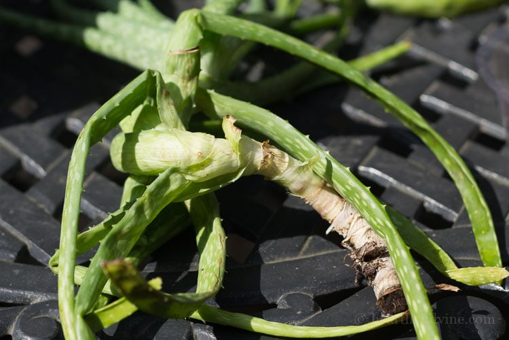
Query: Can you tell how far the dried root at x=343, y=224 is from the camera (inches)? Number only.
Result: 16.3
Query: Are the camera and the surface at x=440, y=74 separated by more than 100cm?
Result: Nope
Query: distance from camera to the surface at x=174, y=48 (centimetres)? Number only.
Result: 43.1
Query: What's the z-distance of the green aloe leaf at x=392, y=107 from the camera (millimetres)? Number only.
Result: 447
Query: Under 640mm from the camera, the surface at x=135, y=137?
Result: Yep
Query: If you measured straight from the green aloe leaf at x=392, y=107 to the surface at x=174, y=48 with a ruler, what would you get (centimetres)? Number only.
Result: 10.7
